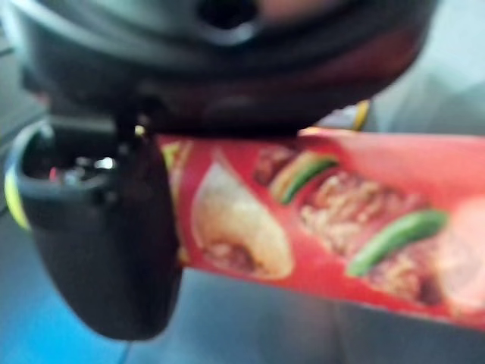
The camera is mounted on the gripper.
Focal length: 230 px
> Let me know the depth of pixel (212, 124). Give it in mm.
69
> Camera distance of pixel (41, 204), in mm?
61
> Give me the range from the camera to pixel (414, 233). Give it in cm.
6.5
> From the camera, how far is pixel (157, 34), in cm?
4.6
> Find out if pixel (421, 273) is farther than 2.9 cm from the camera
yes
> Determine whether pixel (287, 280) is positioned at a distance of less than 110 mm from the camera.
yes
